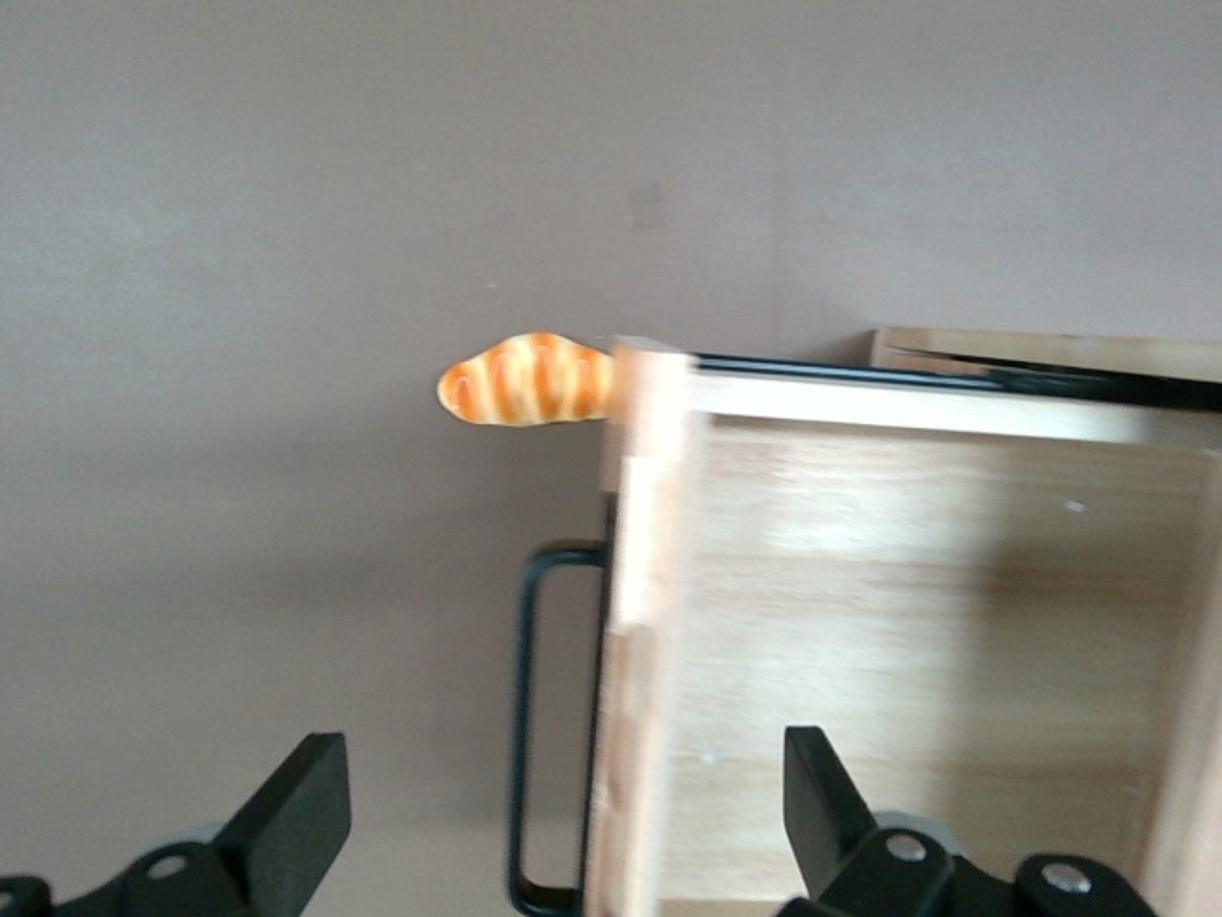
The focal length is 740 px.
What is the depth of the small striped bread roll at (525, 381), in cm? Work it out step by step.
Physical span ≈ 6.0 cm
Endpoints: (525, 335), (525, 425)
Span in pixels = 425 - 335 = 90 px
Distance = focal length * physical span / span in pixels = 740 * 6.0 / 90 = 49.3 cm
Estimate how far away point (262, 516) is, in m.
0.533
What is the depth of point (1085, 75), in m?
0.512
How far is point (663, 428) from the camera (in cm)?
23.2
